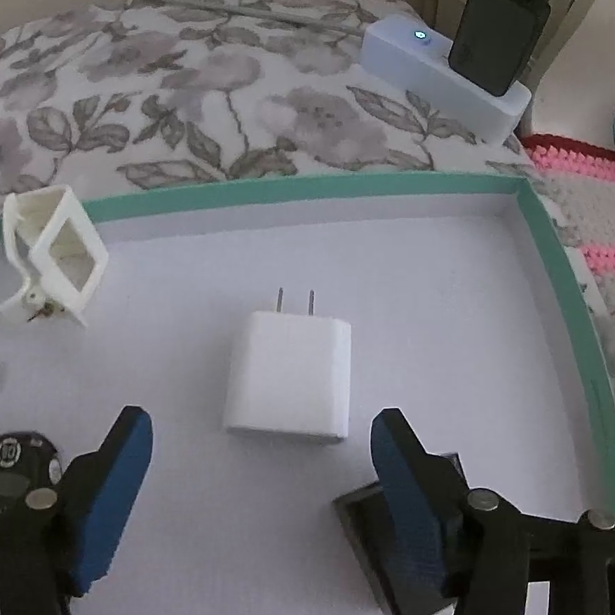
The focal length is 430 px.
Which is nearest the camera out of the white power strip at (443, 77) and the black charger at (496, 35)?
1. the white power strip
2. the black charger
2. the black charger
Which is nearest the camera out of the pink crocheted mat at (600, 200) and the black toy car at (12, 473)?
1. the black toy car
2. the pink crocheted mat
1. the black toy car
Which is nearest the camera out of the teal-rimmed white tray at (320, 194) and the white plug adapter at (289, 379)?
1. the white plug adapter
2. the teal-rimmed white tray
1. the white plug adapter
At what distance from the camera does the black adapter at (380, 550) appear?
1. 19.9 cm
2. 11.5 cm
2. 11.5 cm
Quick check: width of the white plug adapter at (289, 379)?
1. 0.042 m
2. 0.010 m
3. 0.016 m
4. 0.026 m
1. 0.042 m
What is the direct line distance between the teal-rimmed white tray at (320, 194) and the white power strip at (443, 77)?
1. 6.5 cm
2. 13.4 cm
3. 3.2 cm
2. 13.4 cm
